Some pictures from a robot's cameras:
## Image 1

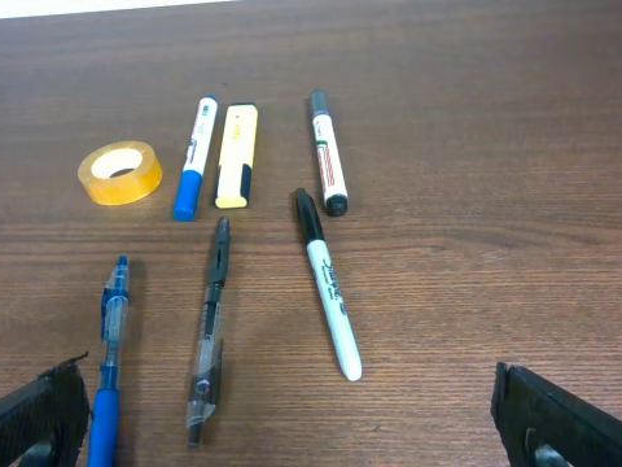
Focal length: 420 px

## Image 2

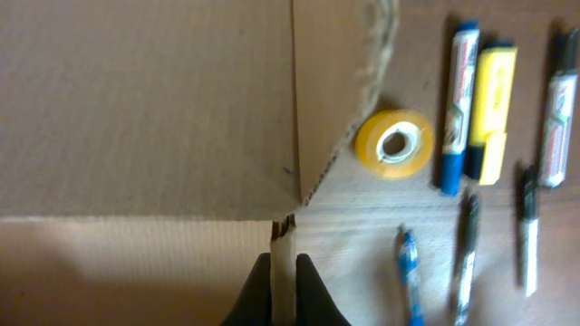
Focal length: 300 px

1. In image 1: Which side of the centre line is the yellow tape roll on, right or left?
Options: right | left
left
